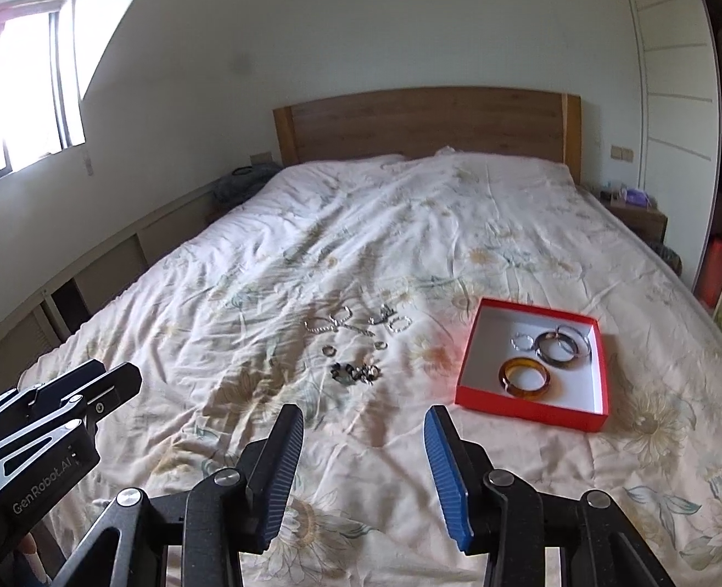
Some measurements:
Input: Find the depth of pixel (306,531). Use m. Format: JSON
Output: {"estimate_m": 0.272}
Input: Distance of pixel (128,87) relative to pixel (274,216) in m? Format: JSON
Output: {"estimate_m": 1.172}
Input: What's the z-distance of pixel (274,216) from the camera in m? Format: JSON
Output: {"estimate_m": 1.275}
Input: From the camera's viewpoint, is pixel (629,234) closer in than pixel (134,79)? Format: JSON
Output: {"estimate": true}
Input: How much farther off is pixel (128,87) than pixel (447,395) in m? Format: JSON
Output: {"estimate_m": 0.764}
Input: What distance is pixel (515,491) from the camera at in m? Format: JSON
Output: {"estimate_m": 0.067}
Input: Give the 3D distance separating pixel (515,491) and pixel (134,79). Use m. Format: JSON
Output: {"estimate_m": 2.063}
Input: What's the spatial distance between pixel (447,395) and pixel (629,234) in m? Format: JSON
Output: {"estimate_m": 1.060}
